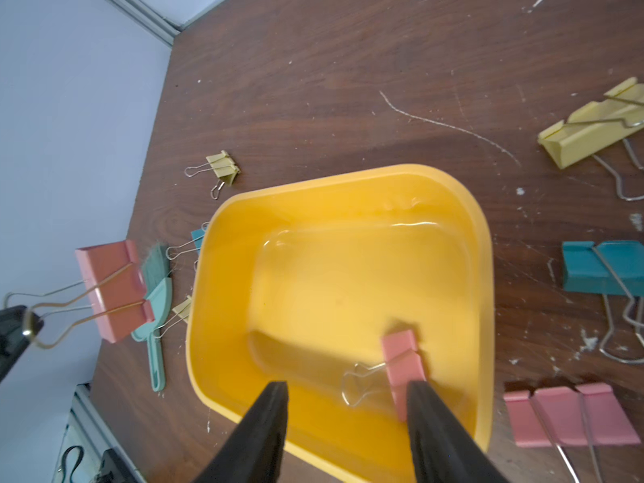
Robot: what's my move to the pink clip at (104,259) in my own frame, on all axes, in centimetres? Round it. 13 centimeters to the left, then 1 centimeter up, then 7 centimeters forward
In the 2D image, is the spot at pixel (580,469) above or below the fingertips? below
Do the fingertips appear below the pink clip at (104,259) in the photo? yes
